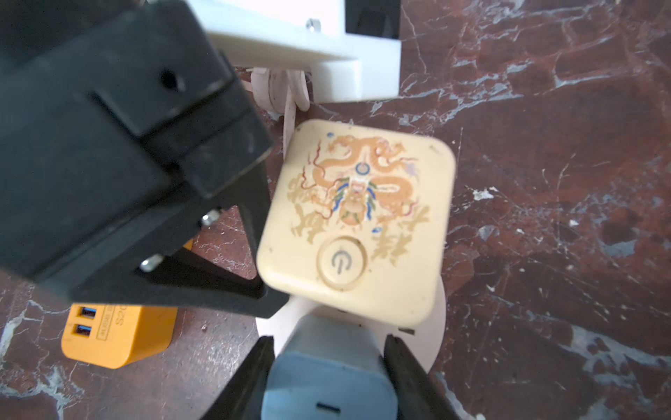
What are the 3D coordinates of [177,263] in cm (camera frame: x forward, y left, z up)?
(9.5, 6.1, -1.9)

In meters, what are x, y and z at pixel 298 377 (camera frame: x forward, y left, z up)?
(0.074, 0.009, -0.048)

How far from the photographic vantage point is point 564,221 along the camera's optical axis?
0.143m

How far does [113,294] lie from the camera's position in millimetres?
69

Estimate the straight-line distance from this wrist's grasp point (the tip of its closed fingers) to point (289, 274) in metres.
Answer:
0.041

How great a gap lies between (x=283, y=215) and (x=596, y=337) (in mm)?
182

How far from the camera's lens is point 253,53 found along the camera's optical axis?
0.072 m

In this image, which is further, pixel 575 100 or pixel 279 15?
pixel 575 100

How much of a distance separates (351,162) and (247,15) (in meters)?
0.047

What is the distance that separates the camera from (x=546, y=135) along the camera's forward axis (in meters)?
0.155

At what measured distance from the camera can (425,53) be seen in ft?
0.590

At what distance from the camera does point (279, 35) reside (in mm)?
69

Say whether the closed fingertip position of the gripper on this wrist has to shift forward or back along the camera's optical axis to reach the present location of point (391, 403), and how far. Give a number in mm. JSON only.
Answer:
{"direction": "back", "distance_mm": 24}

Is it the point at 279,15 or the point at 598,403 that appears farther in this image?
the point at 598,403

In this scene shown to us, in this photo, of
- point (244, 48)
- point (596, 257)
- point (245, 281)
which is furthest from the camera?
point (596, 257)

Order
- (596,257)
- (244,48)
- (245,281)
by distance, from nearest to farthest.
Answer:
1. (244,48)
2. (245,281)
3. (596,257)

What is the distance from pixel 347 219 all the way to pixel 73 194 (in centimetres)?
6.0

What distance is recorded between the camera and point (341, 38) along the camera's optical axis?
0.082 metres

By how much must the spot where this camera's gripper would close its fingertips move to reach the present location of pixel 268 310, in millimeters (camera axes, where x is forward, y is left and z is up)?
(21, 30, 5)

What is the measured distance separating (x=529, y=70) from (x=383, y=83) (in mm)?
143

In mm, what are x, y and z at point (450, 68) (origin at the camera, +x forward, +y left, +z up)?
(174, -91, 99)

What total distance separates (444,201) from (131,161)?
0.077 m

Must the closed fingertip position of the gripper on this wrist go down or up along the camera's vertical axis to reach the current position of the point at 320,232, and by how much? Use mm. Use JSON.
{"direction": "up", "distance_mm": 44}

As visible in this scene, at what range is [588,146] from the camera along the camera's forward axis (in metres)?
0.150

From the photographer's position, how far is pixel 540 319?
0.135 metres

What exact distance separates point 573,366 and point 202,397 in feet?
0.719

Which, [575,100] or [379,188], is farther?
[575,100]
